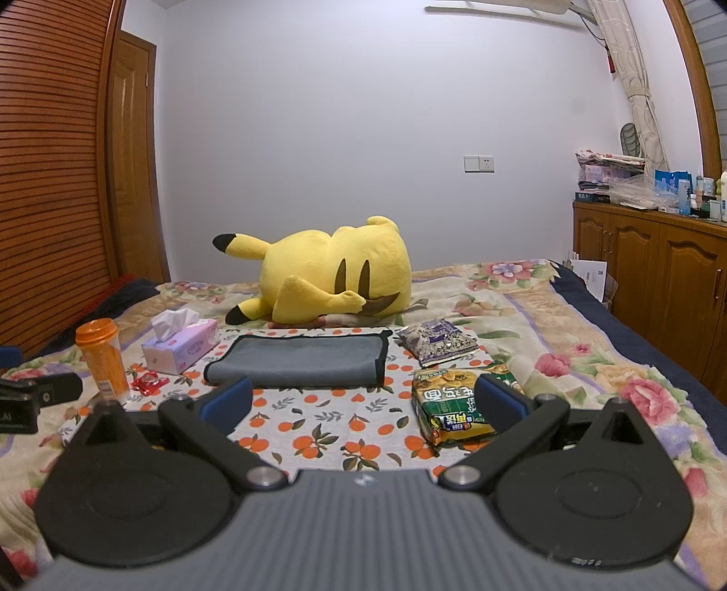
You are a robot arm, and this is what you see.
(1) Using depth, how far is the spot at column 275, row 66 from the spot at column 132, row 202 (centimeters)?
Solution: 116 cm
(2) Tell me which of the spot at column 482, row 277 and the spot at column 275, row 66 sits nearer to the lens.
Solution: the spot at column 482, row 277
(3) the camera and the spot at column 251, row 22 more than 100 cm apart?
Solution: yes
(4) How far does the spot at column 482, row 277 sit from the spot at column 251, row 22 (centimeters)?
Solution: 203 cm
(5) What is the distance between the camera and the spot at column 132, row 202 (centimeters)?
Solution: 159 cm
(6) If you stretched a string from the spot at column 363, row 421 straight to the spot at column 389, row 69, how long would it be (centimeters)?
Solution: 183 cm
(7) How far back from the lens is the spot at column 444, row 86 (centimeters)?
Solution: 155 cm
